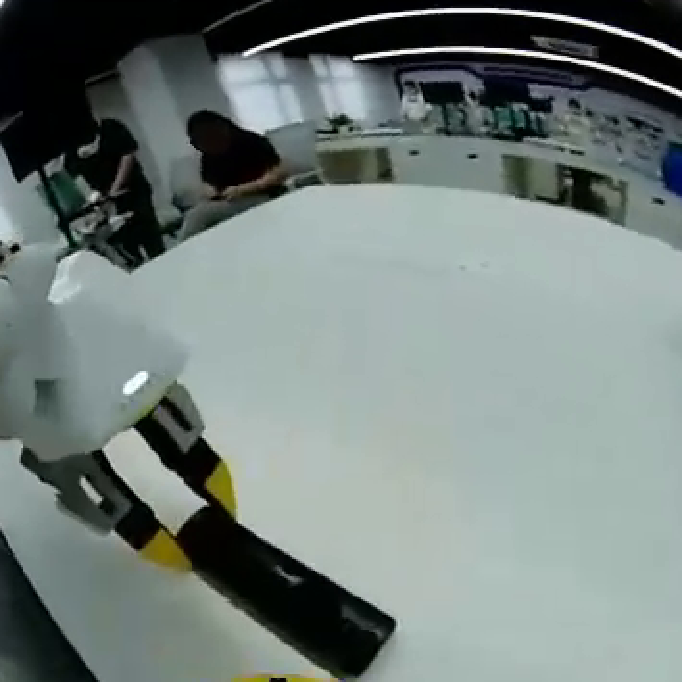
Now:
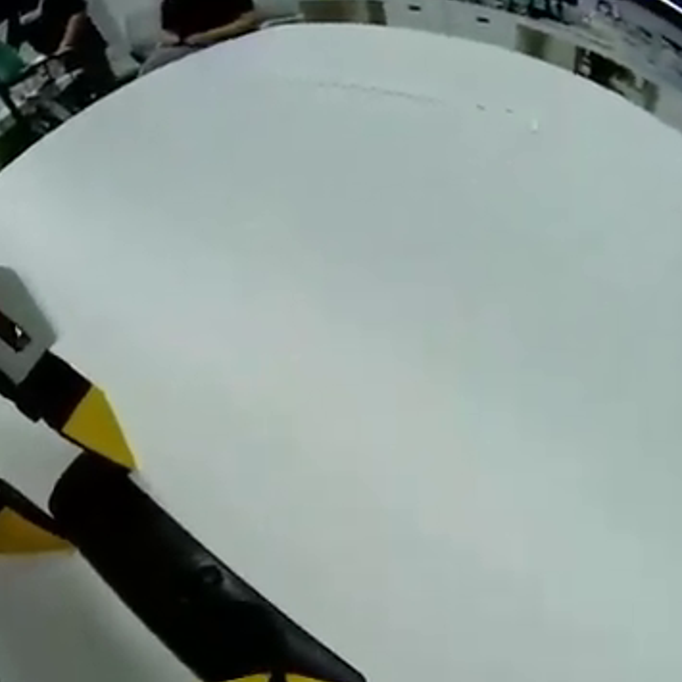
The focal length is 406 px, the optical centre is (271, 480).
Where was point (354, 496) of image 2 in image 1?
[376, 539]
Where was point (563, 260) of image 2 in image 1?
[513, 384]
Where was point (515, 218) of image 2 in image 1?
[481, 360]
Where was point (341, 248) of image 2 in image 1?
[363, 395]
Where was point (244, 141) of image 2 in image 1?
[292, 312]
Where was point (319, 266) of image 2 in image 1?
[350, 407]
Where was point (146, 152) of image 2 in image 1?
[216, 314]
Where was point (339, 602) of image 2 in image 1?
[370, 600]
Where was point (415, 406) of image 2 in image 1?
[412, 487]
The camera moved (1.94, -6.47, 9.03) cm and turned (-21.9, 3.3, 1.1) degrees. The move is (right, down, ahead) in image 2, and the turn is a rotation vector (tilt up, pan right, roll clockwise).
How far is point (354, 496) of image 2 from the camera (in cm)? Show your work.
In image 1: (376, 539)
Lens distortion: small
Without the rotation = (376, 539) rotated by (21.9, -3.3, -1.1) degrees = (352, 380)
Parallax in y = 380 - 496 = -116 px
Pixels from centre = 380 - 480 = -100 px
Depth = (focal length * move down - pixels from centre * move ahead) / parallax = (406 * (-6.47) - (-100) * 9.03) / (-116) = (-2626.82 - (-903)) / (-116) = -1723.82 / (-116) = 14.9 cm
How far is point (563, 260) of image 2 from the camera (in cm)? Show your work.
In image 1: (513, 384)
Lens distortion: too large to triangulate
Depth: about 16.3 cm
